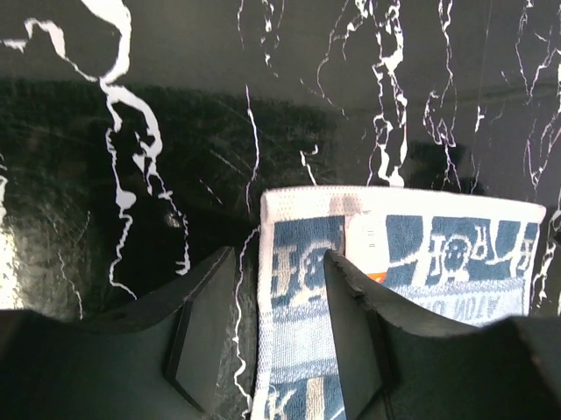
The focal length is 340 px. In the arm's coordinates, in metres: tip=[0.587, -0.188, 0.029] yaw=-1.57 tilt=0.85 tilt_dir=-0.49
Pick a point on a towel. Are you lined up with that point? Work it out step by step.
Towel: at (457, 253)
Spot straight below the gripper: (264, 250)
Error right in the picture: about 0.145 m
Error up in the picture: about -0.017 m
Picture right, in the arm's axes = (cos(yaw), sin(yaw)) = (cos(-1.57), sin(-1.57)) = (0.001, -1.000)
Picture up, in the arm's axes = (-sin(yaw), cos(yaw)) = (1.000, 0.001)
Move = error right * picture right + error up * picture up = 0.145 * (0.001, -1.000) + (-0.017) * (1.000, 0.001) = (-0.017, -0.145) m
New position = tip + move = (0.587, -0.188) + (-0.017, -0.145) = (0.570, -0.333) m
Length of the move = sqrt((-0.017)^2 + (-0.145)^2) = 0.146 m
Lined up (within 0.02 m)? 0.146 >= 0.02, so no
